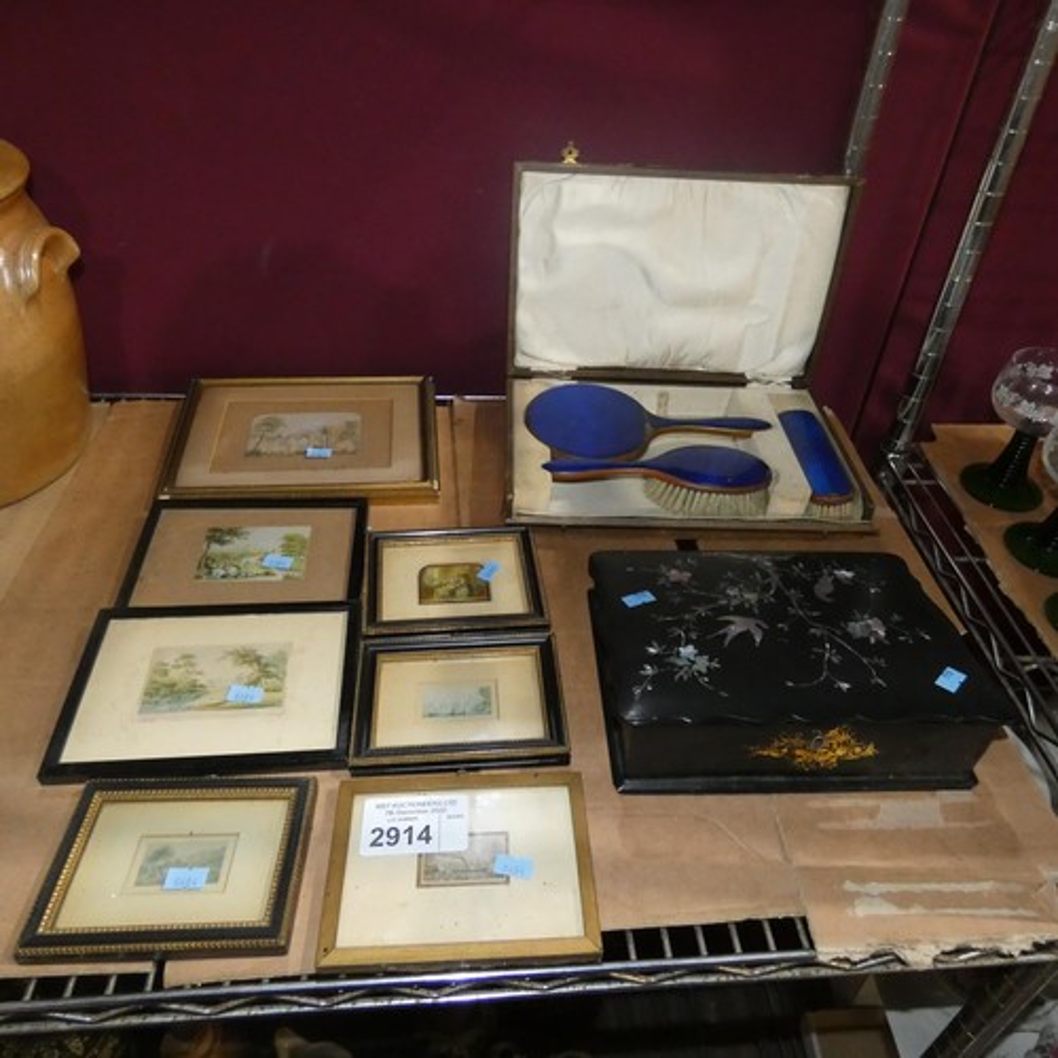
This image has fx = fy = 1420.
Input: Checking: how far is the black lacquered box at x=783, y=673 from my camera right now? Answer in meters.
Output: 1.06 m
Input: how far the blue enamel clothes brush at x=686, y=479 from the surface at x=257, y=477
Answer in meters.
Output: 0.38 m
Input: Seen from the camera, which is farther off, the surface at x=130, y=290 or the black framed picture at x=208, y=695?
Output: the surface at x=130, y=290
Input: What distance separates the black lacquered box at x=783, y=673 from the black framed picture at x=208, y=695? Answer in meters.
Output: 0.44 m
